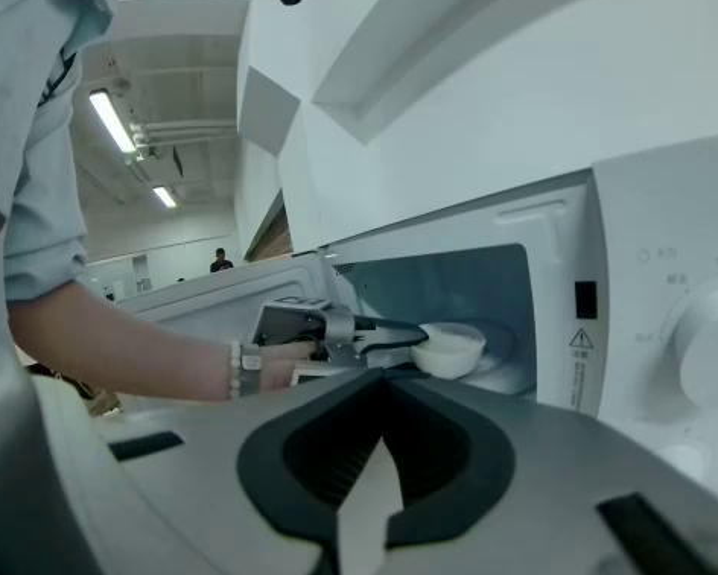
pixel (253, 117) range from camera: 26.1 in
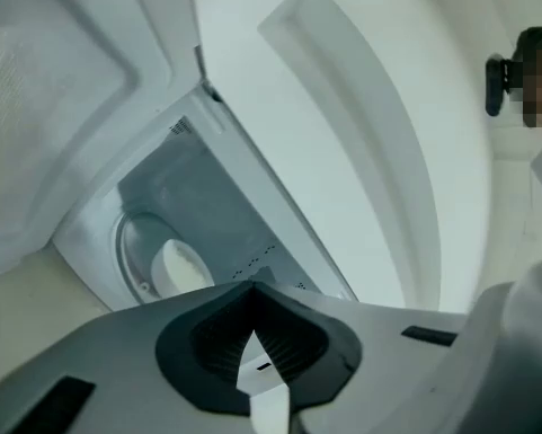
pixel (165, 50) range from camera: 1.9 in
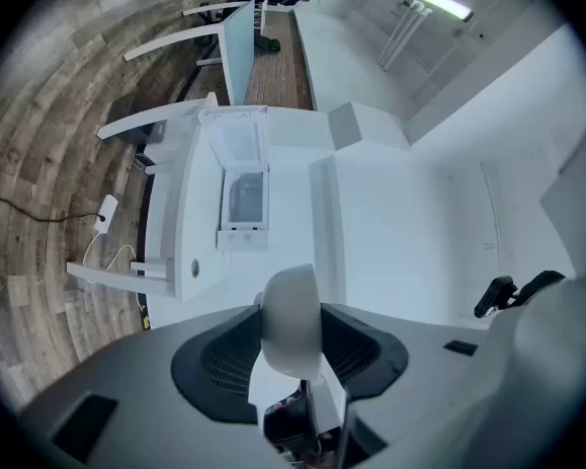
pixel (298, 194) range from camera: 41.4 in
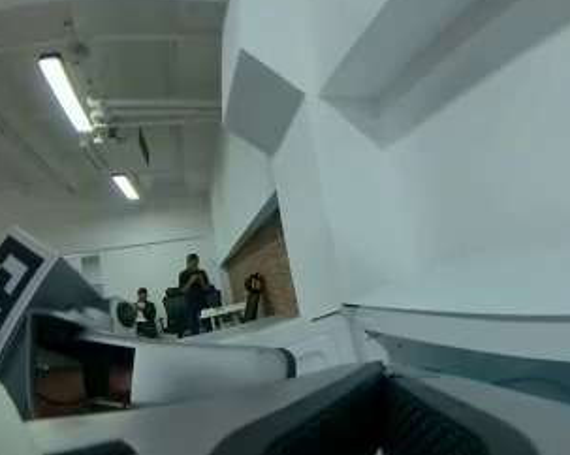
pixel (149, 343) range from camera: 4.8 in
